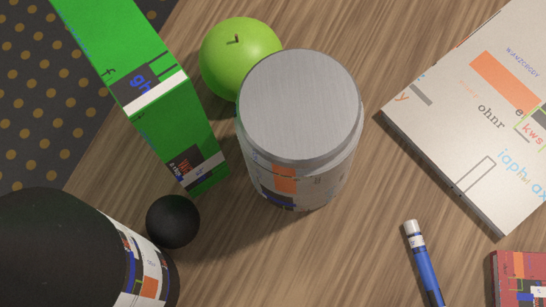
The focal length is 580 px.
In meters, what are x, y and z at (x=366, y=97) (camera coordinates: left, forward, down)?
(-0.081, 0.499, -0.048)

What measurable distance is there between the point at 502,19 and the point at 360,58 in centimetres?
12.5

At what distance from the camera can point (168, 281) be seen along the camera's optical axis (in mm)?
418

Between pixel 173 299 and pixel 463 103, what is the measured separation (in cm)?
28.1

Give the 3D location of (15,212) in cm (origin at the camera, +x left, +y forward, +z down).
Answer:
(11.0, 24.5, 2.5)

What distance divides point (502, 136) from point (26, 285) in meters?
0.37

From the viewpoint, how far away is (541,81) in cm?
48.1

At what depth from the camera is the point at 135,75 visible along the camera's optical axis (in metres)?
0.30

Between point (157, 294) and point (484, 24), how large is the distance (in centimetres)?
34.9

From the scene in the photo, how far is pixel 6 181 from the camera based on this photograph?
3.709 ft

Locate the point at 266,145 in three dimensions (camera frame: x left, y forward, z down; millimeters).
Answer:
(4, 347, -5)

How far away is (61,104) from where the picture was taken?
117.3cm

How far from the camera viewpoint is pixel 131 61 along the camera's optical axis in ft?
1.00

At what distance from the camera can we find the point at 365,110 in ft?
1.62

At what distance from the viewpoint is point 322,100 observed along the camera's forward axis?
13.92 inches

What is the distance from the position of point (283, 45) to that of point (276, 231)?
168 millimetres

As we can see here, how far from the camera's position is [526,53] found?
48.9 centimetres
